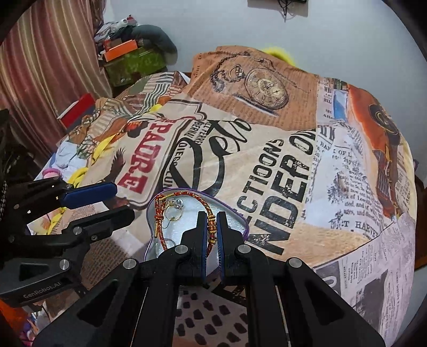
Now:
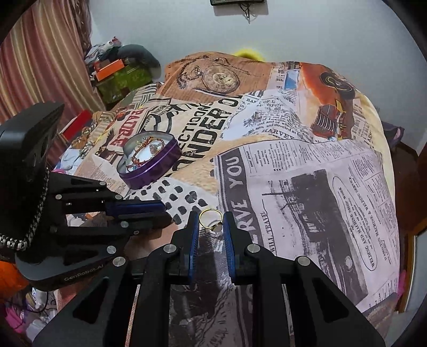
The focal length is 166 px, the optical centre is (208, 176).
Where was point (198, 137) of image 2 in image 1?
[270, 209]
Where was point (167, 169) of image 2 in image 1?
hidden
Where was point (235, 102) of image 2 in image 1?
[310, 146]
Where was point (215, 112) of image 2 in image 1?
[290, 163]
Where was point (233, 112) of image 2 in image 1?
[311, 166]
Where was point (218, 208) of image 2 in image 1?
hidden
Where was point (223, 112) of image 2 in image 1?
[299, 165]
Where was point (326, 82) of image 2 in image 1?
[376, 119]
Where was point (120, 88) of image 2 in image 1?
[130, 72]
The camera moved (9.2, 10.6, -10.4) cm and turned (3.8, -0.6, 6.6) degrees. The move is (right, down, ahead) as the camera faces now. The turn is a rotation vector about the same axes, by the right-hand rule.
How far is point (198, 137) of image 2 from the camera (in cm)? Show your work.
In image 1: (270, 209)
Lens distortion: too large to triangulate
Depth by eye ≈ 27.2 cm
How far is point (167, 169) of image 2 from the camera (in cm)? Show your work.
In image 1: hidden, so can't triangulate
Depth by eye ≈ 24.1 cm
